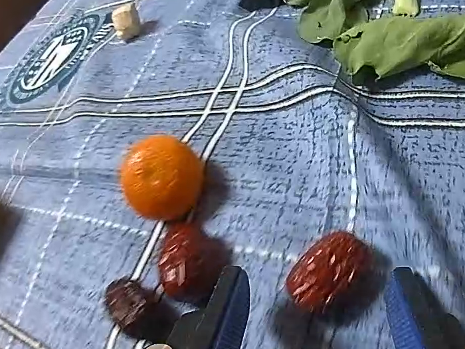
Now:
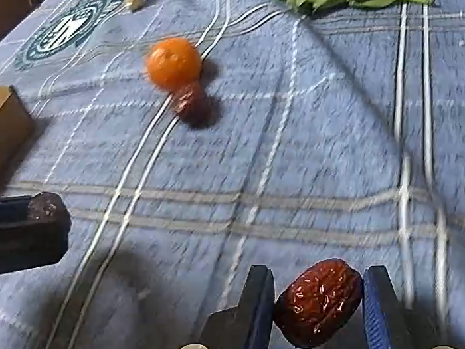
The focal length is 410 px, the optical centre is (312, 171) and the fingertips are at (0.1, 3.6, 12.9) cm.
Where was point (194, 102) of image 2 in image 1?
[189, 252]
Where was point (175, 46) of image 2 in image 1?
[159, 154]
